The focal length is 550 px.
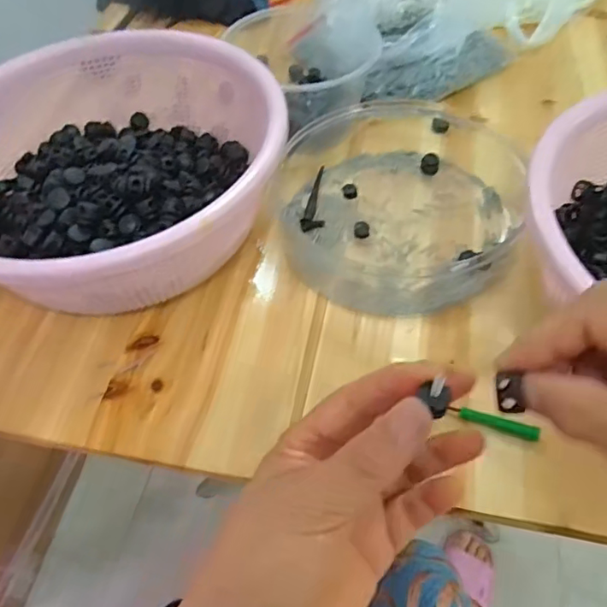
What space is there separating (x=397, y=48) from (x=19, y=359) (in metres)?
0.437

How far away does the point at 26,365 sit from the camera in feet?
1.358

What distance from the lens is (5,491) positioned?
86.3 cm

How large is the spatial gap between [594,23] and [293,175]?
43.2cm

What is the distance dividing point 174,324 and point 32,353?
0.356ft

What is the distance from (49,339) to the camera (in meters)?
0.427

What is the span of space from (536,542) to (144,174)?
982 mm

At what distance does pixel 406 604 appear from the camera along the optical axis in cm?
53.6

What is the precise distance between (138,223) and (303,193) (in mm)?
158

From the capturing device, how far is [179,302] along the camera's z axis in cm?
43.4

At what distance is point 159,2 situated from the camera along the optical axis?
70.8cm

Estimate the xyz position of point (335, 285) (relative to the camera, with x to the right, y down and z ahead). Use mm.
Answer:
(25, -14, 434)

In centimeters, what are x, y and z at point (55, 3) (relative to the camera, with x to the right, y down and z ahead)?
(-64.5, -78.1, 144.5)

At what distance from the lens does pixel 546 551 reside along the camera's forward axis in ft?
3.330

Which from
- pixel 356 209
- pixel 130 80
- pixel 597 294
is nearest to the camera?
pixel 597 294

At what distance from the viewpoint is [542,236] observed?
320 mm

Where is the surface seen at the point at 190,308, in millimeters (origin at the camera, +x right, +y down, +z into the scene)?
(-88, 4, 431)

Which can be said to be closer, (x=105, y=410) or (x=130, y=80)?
(x=105, y=410)

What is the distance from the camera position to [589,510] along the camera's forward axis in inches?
12.93

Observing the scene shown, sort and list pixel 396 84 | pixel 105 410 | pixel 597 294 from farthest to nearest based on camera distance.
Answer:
1. pixel 396 84
2. pixel 105 410
3. pixel 597 294

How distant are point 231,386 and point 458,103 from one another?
38.7cm

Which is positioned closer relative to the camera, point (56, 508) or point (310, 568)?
point (310, 568)

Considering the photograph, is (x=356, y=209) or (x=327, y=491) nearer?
(x=327, y=491)
